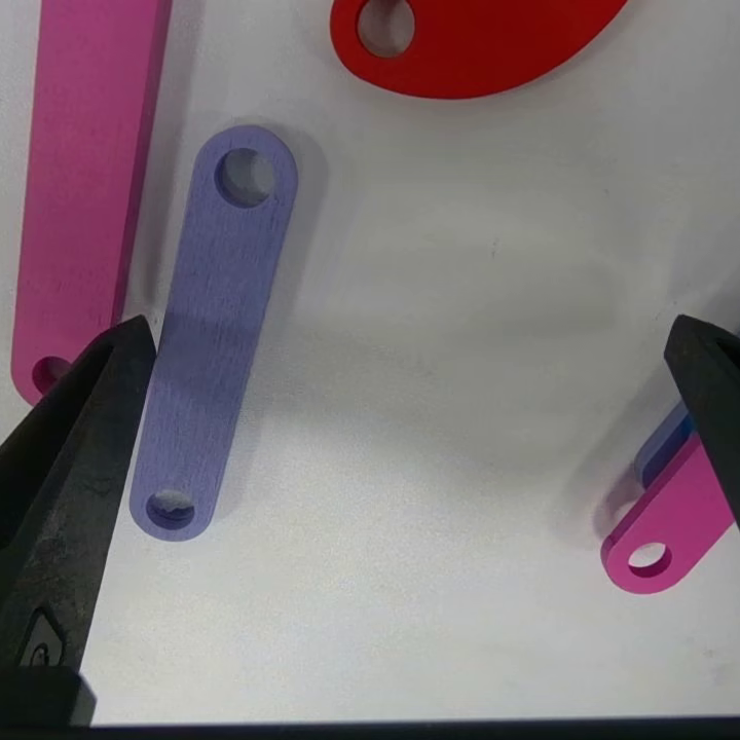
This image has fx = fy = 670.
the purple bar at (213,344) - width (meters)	0.018
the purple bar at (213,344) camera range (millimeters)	129
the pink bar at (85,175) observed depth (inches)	4.5
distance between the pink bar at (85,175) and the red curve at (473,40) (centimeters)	6.9
